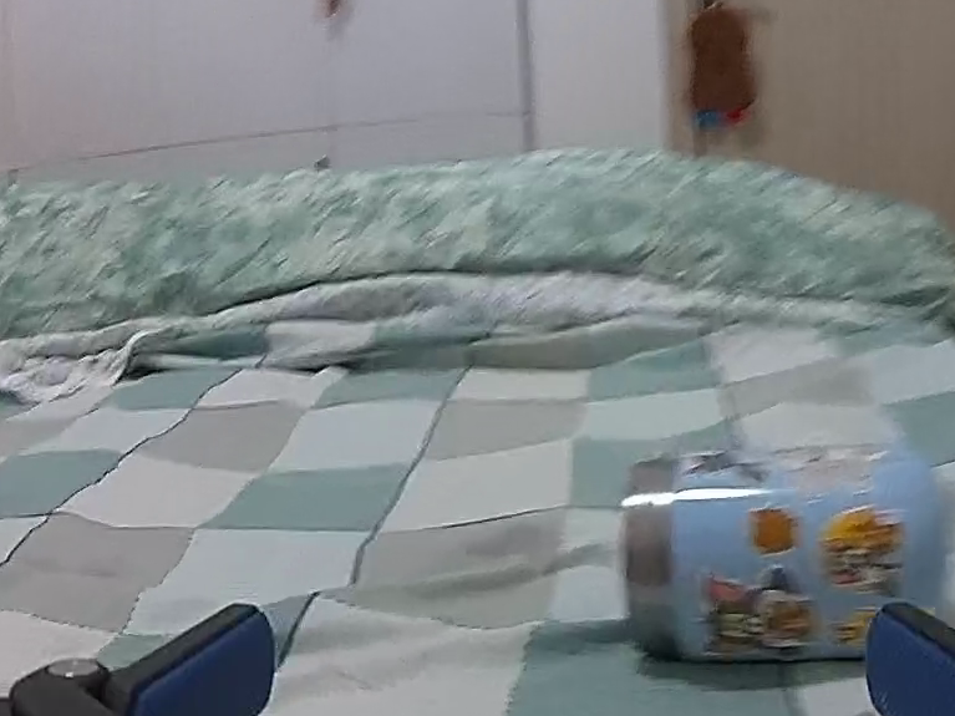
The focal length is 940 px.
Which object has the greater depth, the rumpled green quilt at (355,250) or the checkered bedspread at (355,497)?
the rumpled green quilt
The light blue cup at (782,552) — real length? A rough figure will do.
~11cm
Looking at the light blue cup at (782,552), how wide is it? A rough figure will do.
~7cm
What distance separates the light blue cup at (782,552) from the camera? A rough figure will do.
~31cm
